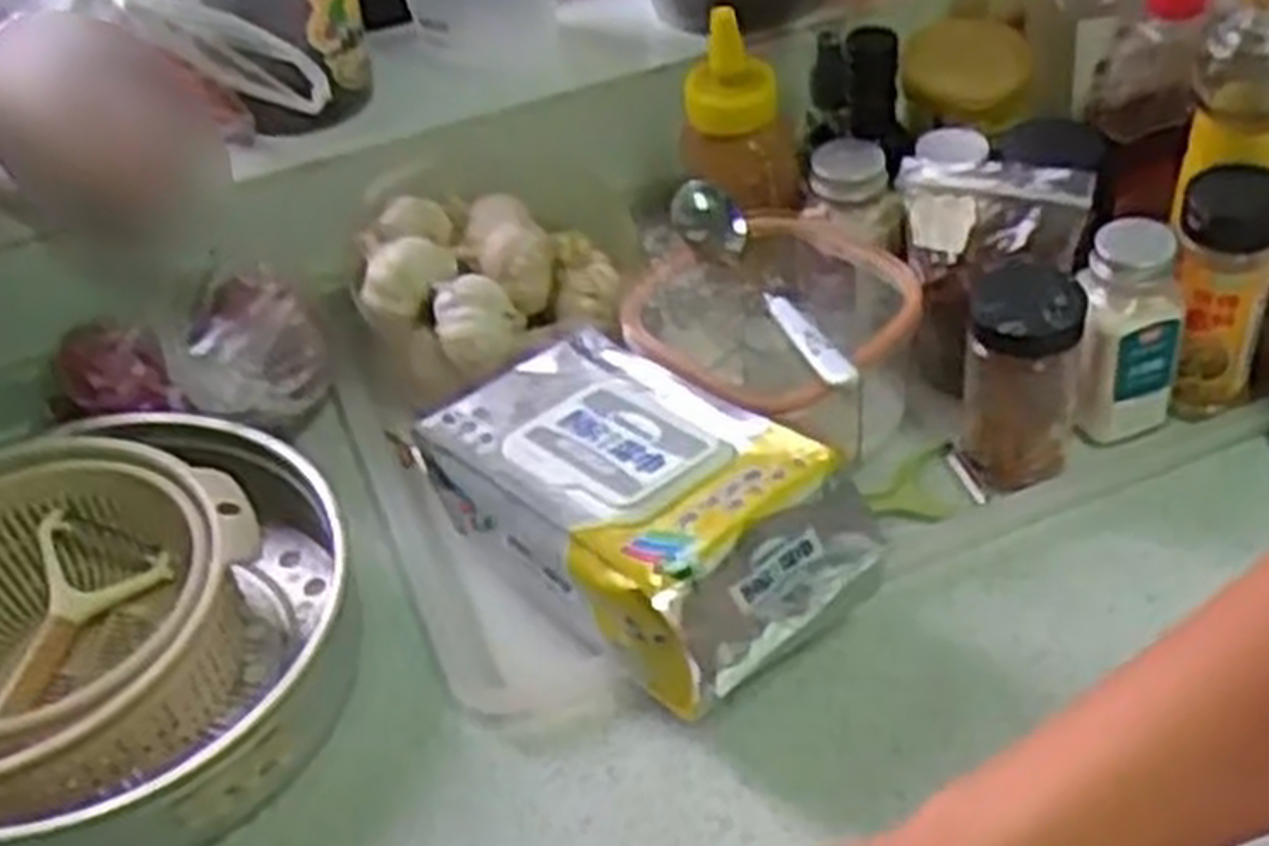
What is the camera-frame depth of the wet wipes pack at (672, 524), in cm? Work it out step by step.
Edge pixels: (511, 366), (812, 637)
Real span across the line of sight ≈ 20.0 cm
Span in pixels = √((812 - 511)² + (637 - 366)²) = 405 px
Focal length ≈ 1370 px
Depth = focal length × real span / span in pixels = 1370 × 20.0 / 405 = 67.7 cm
